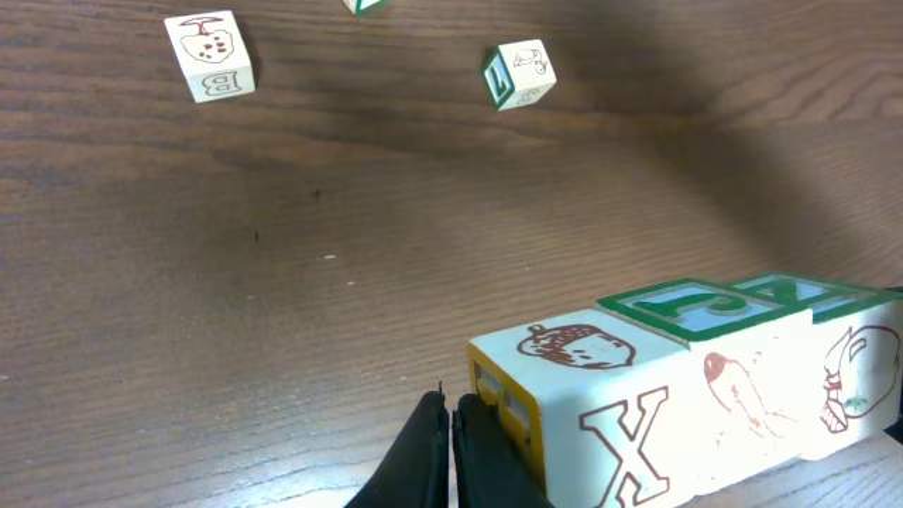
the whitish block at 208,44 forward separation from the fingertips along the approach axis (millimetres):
165
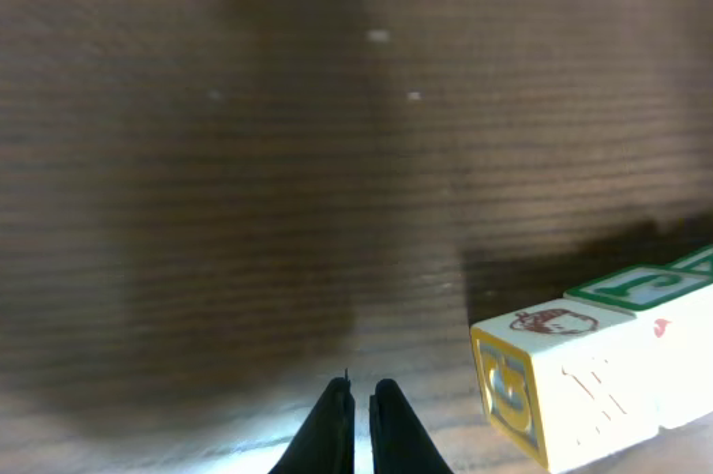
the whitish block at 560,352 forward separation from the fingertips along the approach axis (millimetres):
8
